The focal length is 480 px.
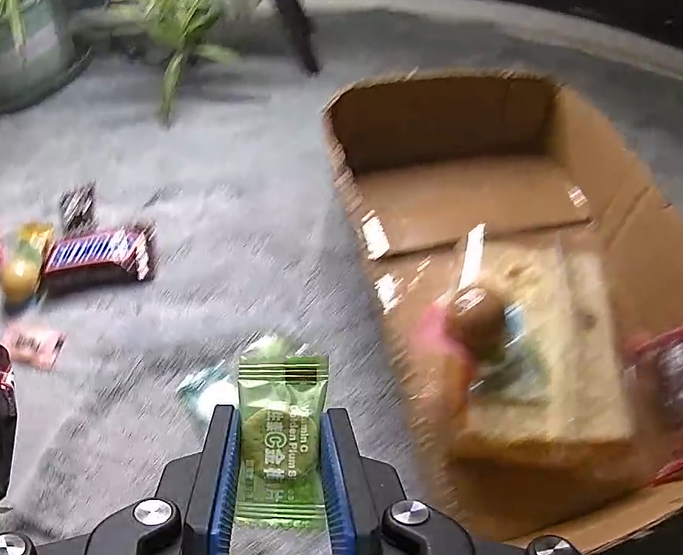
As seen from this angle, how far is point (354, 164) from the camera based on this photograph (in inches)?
12.03

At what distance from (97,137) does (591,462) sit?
1.362 ft

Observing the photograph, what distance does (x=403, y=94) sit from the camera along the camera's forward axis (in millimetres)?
280

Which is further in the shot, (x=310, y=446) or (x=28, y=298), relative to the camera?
(x=28, y=298)

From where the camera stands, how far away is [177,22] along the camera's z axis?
33.7 centimetres

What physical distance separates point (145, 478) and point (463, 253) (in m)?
0.187

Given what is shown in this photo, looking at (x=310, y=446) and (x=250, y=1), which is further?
(x=250, y=1)

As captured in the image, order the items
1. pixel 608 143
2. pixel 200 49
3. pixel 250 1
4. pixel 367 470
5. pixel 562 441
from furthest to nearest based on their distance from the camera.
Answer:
pixel 250 1 > pixel 200 49 > pixel 608 143 > pixel 562 441 > pixel 367 470

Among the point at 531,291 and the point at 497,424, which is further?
the point at 531,291

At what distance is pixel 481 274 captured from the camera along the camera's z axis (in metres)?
0.220

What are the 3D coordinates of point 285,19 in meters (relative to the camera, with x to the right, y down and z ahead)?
(-0.041, -0.220, 0.365)

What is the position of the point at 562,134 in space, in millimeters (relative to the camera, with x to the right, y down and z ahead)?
(154, -98, 294)

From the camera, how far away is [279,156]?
0.329 meters

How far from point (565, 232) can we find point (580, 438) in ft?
0.486

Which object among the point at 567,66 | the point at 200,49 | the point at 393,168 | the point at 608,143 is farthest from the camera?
the point at 567,66

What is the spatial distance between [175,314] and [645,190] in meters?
0.275

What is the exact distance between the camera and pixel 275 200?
30.1cm

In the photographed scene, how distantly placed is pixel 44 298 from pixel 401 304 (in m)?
0.218

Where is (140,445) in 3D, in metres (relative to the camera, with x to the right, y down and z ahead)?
(-0.096, 0.082, 0.208)

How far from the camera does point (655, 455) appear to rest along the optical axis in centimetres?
18.8

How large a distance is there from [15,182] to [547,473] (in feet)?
1.421

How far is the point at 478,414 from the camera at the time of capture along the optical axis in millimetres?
179

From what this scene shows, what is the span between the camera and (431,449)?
0.486ft
